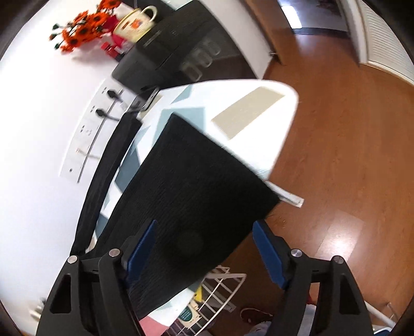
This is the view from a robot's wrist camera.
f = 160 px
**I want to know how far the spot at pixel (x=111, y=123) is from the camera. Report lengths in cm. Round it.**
48 centimetres

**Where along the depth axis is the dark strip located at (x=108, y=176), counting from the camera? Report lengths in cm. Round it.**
33 centimetres

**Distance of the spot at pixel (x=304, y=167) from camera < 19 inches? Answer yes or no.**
no

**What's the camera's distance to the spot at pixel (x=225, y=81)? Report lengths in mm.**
195 millimetres

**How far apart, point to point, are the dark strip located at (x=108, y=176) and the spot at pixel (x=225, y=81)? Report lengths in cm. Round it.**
32 centimetres

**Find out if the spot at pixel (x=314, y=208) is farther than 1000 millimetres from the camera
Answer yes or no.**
no

